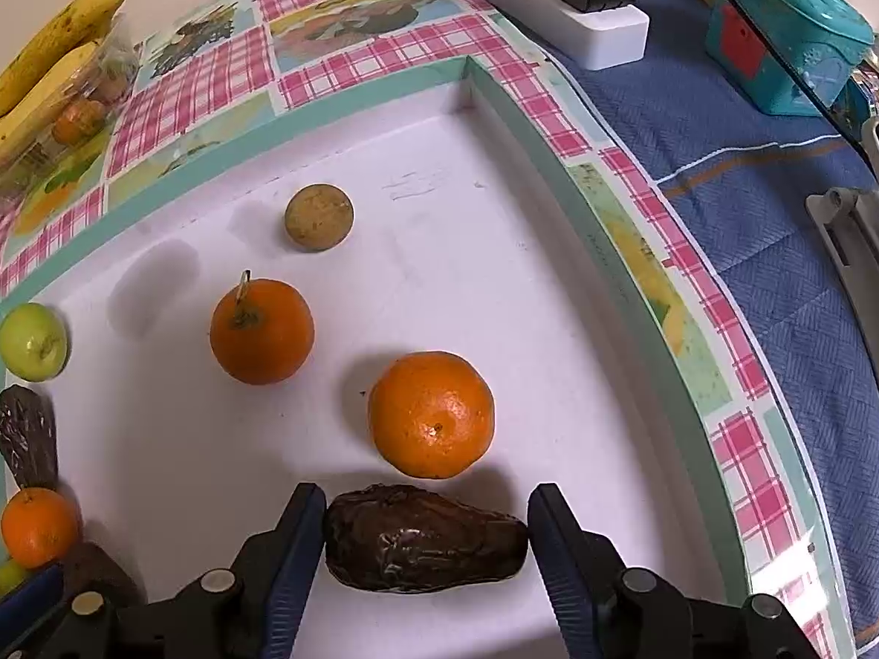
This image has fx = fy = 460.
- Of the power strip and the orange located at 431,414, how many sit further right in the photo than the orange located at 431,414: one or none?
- One
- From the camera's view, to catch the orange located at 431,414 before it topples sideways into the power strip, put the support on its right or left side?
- Right
